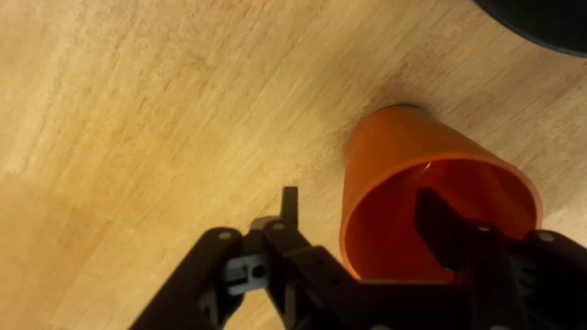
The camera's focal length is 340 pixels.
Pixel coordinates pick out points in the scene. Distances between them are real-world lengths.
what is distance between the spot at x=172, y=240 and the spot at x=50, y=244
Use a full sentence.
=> The direct distance between the spot at x=172, y=240 and the spot at x=50, y=244 works out to 10cm.
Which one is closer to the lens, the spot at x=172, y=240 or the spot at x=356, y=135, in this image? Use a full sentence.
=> Between the spot at x=172, y=240 and the spot at x=356, y=135, the one that comes first in depth is the spot at x=356, y=135.
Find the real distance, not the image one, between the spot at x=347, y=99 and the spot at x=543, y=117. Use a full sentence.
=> The direct distance between the spot at x=347, y=99 and the spot at x=543, y=117 works out to 11cm.
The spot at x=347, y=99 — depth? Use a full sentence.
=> The z-distance from the camera to the spot at x=347, y=99 is 19cm.
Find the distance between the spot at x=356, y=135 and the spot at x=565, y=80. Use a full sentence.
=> The straight-line distance between the spot at x=356, y=135 and the spot at x=565, y=80 is 12cm.
